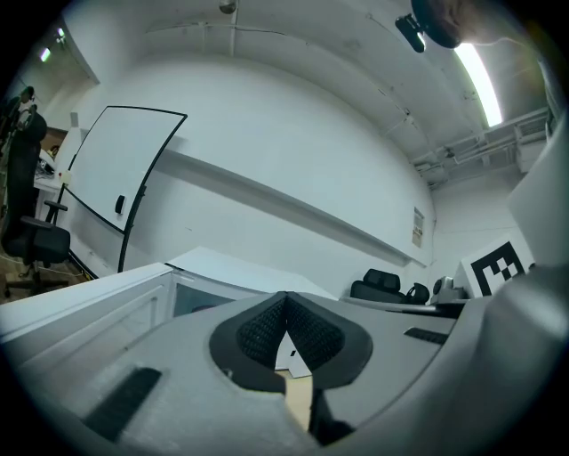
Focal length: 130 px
Of pixel (x=298, y=210) and the microwave at (x=204, y=276), the more distant from the viewpoint is pixel (x=298, y=210).
In camera coordinates, pixel (x=371, y=243) has a depth of 51.6 inches.
Of pixel (x=216, y=255) and pixel (x=302, y=267), the more distant from the viewpoint is pixel (x=302, y=267).
Pixel (x=352, y=159) and the microwave at (x=204, y=276) sit about 58.4 inches from each other.
In this image, the depth of pixel (x=308, y=305) is roughly 3.3 inches.
Pixel (x=349, y=234) and pixel (x=216, y=255) sit about 47.1 inches from each other.
The distance between the camera and pixel (x=349, y=234) comes out to 48.8 inches.
